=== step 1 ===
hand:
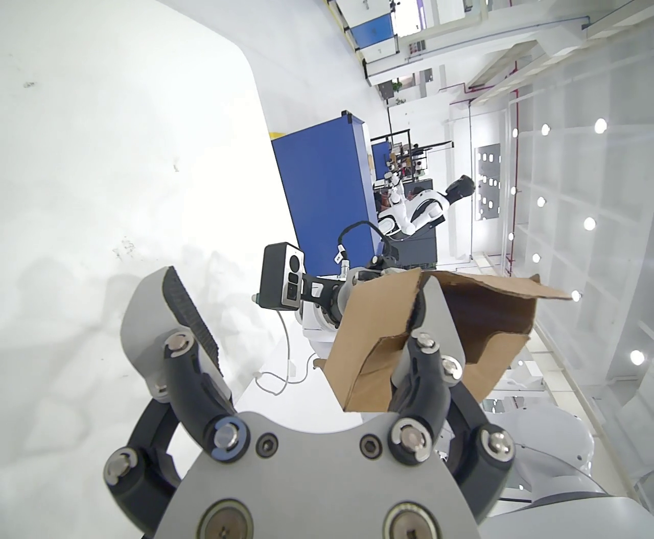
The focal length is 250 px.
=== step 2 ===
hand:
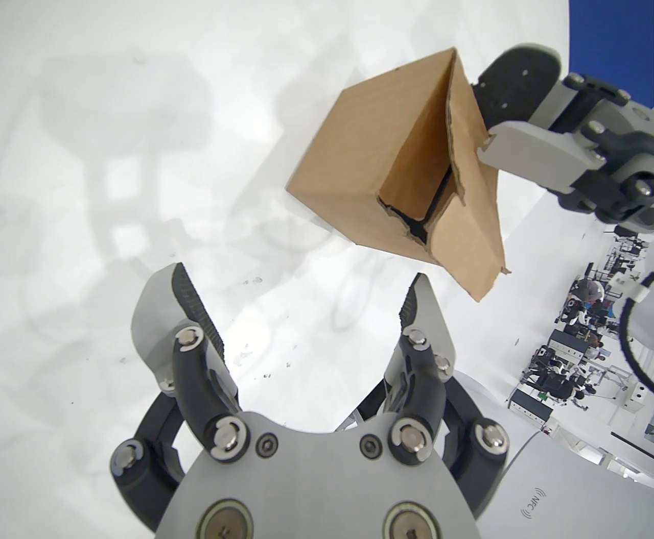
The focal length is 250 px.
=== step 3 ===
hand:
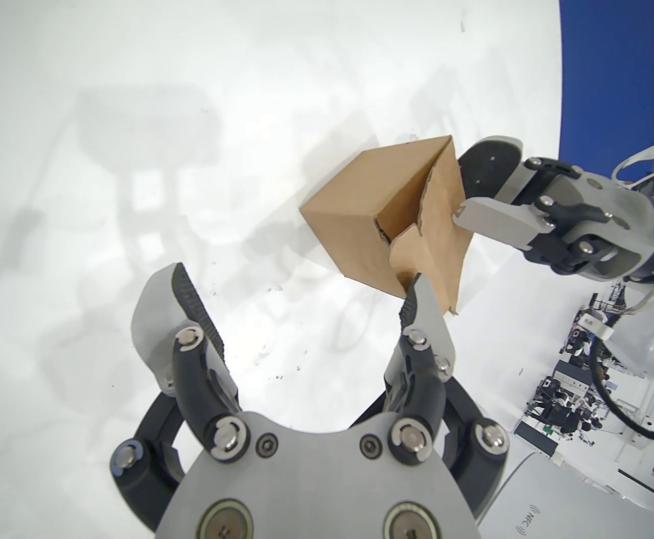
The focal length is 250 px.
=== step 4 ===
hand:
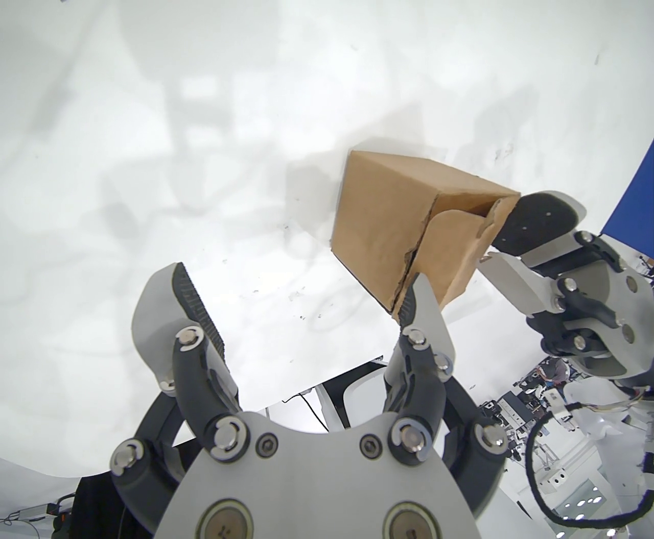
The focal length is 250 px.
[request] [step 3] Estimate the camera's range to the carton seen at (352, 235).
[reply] Roughly 0.16 m
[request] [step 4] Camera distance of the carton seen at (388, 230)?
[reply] Roughly 0.14 m
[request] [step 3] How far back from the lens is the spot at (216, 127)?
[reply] Roughly 0.15 m
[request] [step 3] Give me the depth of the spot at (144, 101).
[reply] Roughly 0.12 m
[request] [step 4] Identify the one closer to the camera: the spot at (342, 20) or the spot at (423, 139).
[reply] The spot at (342, 20)
